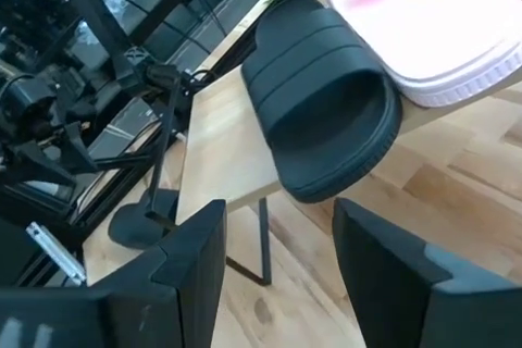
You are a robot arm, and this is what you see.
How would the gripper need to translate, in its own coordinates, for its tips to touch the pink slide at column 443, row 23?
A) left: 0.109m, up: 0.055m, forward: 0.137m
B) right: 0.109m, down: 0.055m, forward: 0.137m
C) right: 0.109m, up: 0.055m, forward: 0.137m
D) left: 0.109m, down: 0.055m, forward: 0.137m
C
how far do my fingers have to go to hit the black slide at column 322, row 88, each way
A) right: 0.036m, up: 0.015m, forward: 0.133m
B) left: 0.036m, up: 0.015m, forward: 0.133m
A
